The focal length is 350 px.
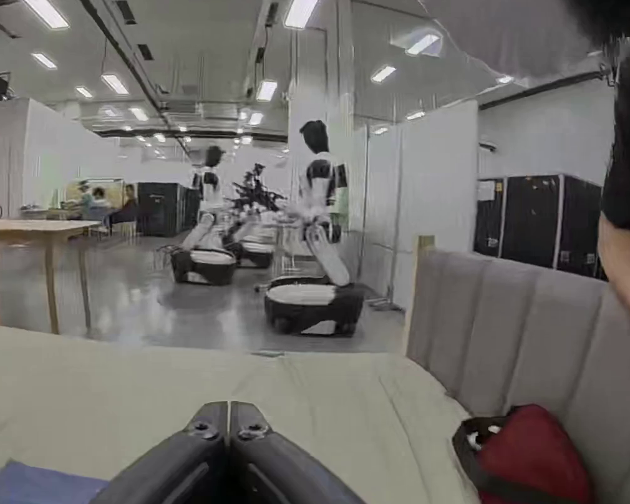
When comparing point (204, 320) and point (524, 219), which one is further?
point (524, 219)

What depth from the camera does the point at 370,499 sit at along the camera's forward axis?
456 mm

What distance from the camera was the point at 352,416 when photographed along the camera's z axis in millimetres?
704

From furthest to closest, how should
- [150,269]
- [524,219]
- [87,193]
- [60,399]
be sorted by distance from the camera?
[87,193] → [150,269] → [524,219] → [60,399]

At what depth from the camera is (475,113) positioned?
7.568ft

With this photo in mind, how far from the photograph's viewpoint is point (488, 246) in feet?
13.952

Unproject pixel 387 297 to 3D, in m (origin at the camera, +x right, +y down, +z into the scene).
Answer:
(0.719, 0.439, 3.434)

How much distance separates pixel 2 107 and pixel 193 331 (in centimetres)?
682.4

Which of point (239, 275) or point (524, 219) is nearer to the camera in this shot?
point (524, 219)

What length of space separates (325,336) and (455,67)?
8.261 meters

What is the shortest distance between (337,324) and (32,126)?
23.154ft

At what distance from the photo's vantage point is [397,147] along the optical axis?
3343mm

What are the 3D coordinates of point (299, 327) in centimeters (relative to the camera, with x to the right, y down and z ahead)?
(-10.1, 52.1, 243.0)

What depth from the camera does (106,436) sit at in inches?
19.47

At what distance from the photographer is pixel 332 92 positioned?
19.061 ft

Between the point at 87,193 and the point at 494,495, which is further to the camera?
the point at 87,193

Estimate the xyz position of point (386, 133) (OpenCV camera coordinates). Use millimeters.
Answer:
(783, -1219, 3579)

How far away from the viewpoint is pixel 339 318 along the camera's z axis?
96.06 inches

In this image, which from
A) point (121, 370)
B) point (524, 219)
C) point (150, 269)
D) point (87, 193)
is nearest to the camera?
point (121, 370)

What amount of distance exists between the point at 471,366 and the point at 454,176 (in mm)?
2128

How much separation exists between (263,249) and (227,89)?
604.1cm

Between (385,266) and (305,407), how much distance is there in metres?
2.910

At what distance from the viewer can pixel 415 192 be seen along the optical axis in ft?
10.004
